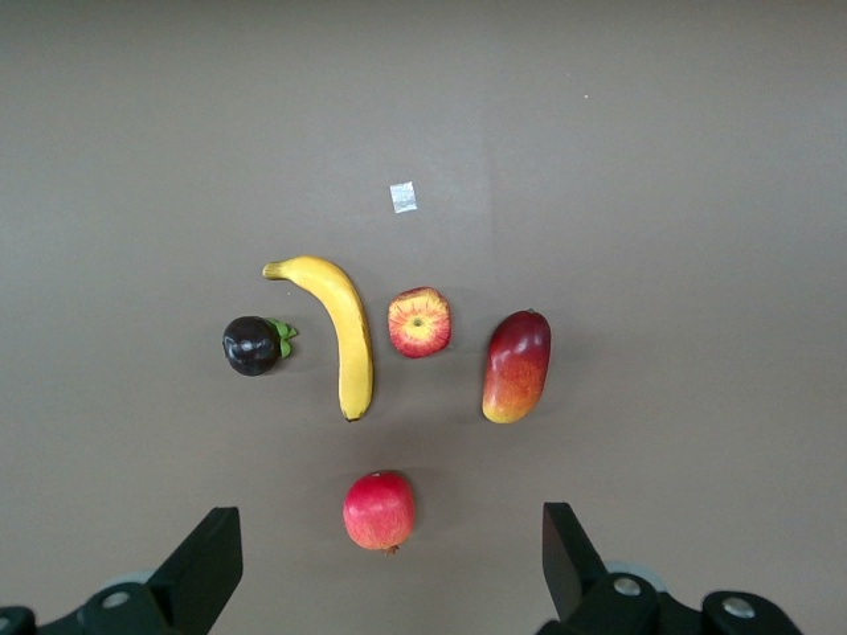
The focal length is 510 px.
If this photo were flipped top-to-bottom, which side of the dark-red mango-like fruit at (519, 347) would the long yellow banana be on: right or left?
left
If I rotate the picture 270 degrees clockwise, is the gripper below or above the long yellow banana?
above
